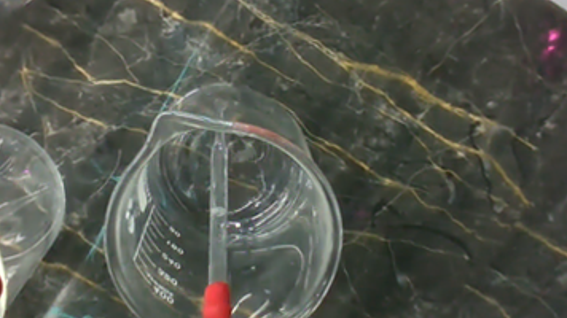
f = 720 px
What's the as-the-crow-flies distance from point column 188, row 209 to point column 298, row 239, in centimetres? A rough figure will do.
6

Does point column 269, row 164 fall at a range of less than 20 centimeters from the camera? (Y/N)
N

Estimate, in the real 3D scene, the distance from point column 300, row 196 to point column 269, row 164. In centimetres, please. A rough figure will do.
2

